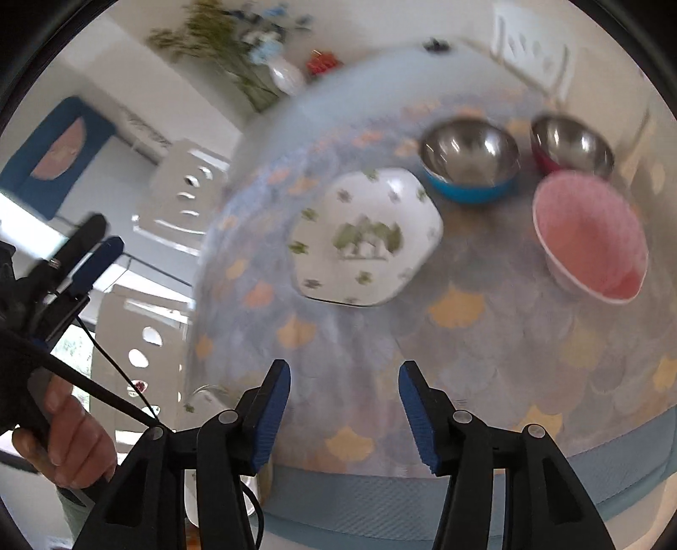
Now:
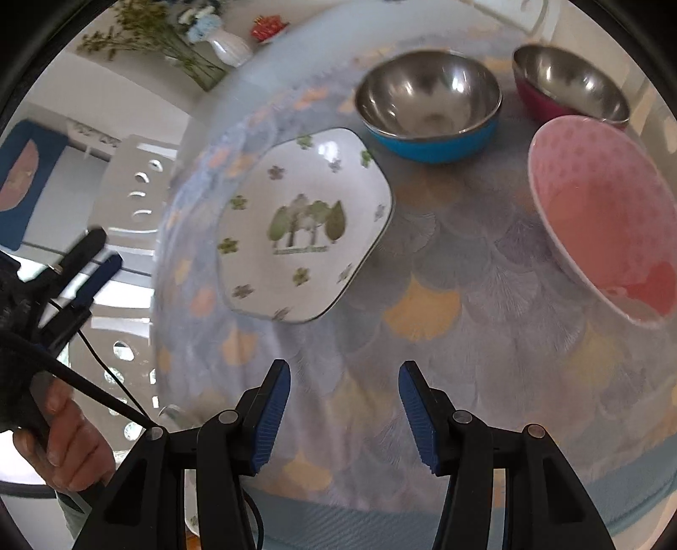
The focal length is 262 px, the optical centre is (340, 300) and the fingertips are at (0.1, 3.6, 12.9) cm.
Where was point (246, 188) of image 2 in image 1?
[317, 204]
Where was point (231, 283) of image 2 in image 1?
[302, 277]
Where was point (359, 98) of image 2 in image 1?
[422, 149]
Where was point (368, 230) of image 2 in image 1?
[422, 247]
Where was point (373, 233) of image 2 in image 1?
[426, 249]
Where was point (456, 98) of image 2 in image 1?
[488, 158]
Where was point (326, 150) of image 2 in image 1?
[388, 184]
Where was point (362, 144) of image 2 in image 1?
[419, 183]
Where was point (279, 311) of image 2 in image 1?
[349, 299]
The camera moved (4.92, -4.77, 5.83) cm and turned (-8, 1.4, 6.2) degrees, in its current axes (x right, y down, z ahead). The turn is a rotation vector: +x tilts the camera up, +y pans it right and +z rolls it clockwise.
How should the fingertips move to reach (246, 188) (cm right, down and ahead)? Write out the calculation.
In image 1: (317, 204)
Lens distortion: too large to triangulate
Depth ≈ 26.1 cm
Right of the camera ≈ -10.5 cm
Down from the camera ≈ -12.5 cm
Offset = (right, down, depth) - fingertips = (-10.5, -12.5, 26.1) - (0.1, 3.6, 12.9) = (-10.6, -16.1, 13.2) cm
Between the fingers? no
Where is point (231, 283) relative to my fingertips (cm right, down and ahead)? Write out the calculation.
In image 1: (302, 277)
Lens distortion: too large to triangulate
Depth ≈ 24.3 cm
Right of the camera ≈ -10.7 cm
Down from the camera ≈ -1.7 cm
Offset = (right, down, depth) - fingertips = (-10.7, -1.7, 24.3) - (0.1, 3.6, 12.9) = (-10.8, -5.3, 11.4) cm
Between the fingers? no
